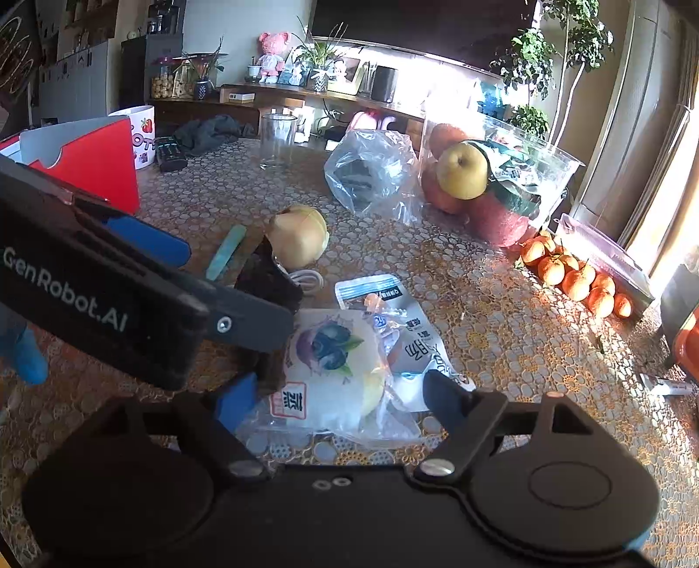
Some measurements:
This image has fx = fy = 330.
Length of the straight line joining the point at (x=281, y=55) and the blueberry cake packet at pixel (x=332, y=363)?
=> 217.9 cm
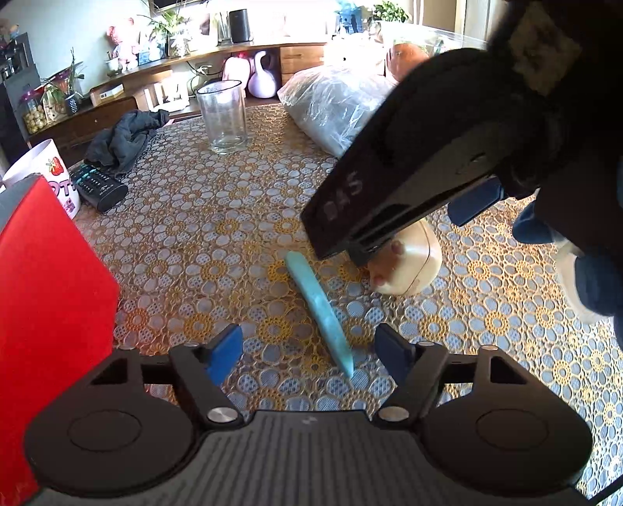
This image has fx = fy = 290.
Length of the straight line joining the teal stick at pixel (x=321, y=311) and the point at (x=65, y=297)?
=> 14.9 cm
